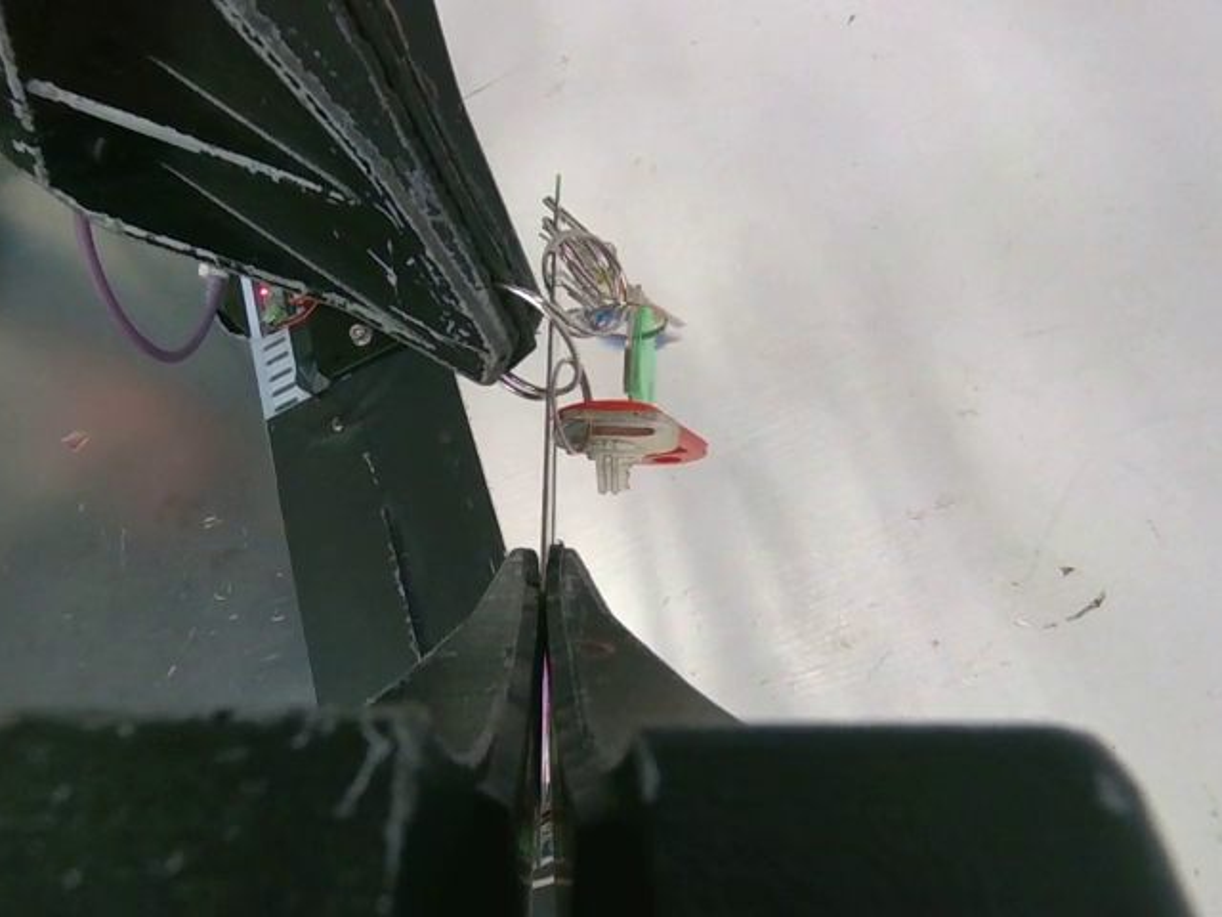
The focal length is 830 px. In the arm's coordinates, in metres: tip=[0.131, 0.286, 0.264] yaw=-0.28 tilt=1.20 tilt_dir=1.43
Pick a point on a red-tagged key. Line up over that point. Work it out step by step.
Red-tagged key: pixel (625, 434)
Spot straight below the gripper: (741, 655)
Error right in the picture ≈ 0.013 m, after correcting for the viewing angle (in raw pixels, the point is left of the landing spot)
Error up in the picture ≈ 0.028 m
Picture right, in the arm's axes = (cos(yaw), sin(yaw)) = (cos(-0.28), sin(-0.28)) = (0.961, -0.276)
Picture up, in the arm's axes = (-sin(yaw), cos(yaw)) = (0.276, 0.961)
Move = error right × picture right + error up × picture up = 0.013 × (0.961, -0.276) + 0.028 × (0.276, 0.961) = (0.020, 0.023) m
New position = tip + move = (0.131, 0.286) + (0.020, 0.023) = (0.151, 0.309) m
Length of the move = √(0.020² + 0.023²) = 0.030 m
Lined up to begin with (within 0.02 m)? 0.030 ≥ 0.02, so no
